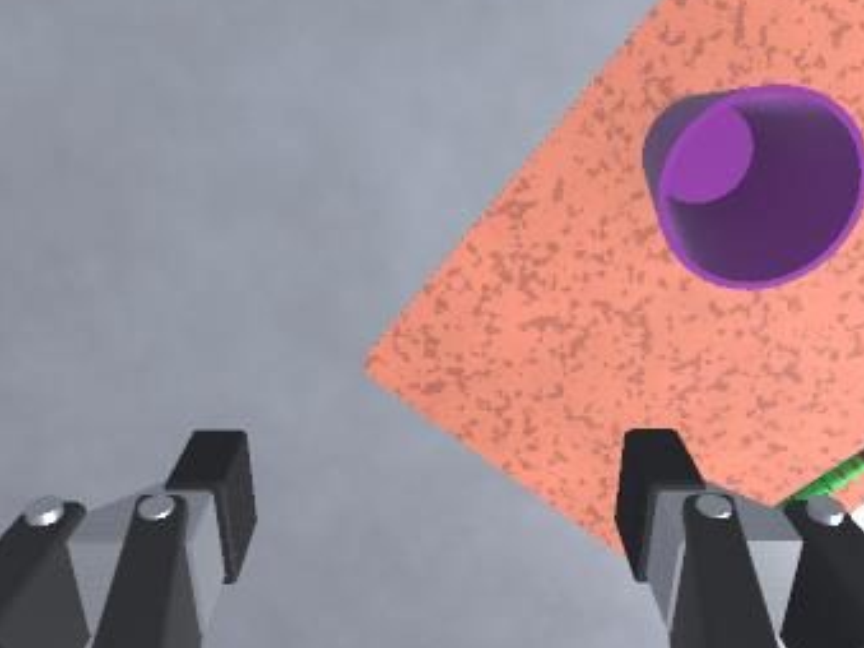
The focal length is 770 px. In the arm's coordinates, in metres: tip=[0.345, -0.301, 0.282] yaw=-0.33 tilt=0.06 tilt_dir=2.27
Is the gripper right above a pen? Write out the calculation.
Pen: pixel (839, 473)
Spot straight below the gripper: (462, 177)
Error right in the image ~ 0.199 m
Error up in the image ~ -0.149 m
Image right, in the arm's axes = (cos(yaw), sin(yaw)) = (cos(-0.33), sin(-0.33)) = (0.946, -0.324)
Image up, in the arm's axes = (-sin(yaw), cos(yaw)) = (0.324, 0.946)
Move = error right * image right + error up * image up = 0.199 * (0.946, -0.324) + (-0.149) * (0.324, 0.946) = (0.140, -0.205) m
Target = tip + move = (0.345, -0.301) + (0.140, -0.205) = (0.485, -0.506) m
Length of the move = sqrt(0.140**2 + (-0.205)**2) = 0.248 m
Lined up (within 0.02 m)? 0.248 >= 0.02, so no
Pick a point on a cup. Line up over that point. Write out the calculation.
Cup: pixel (755, 182)
Spot straight below the gripper: (462, 177)
Error right in the image ~ 0.129 m
Error up in the image ~ 0.003 m
Image right, in the arm's axes = (cos(yaw), sin(yaw)) = (cos(-0.33), sin(-0.33)) = (0.946, -0.324)
Image up, in the arm's axes = (-sin(yaw), cos(yaw)) = (0.324, 0.946)
Move = error right * image right + error up * image up = 0.129 * (0.946, -0.324) + 0.003 * (0.324, 0.946) = (0.123, -0.039) m
Target = tip + move = (0.345, -0.301) + (0.123, -0.039) = (0.468, -0.340) m
Length of the move = sqrt(0.123**2 + (-0.039)**2) = 0.129 m
Lined up before the move (within 0.02 m)? 0.129 >= 0.02, so no
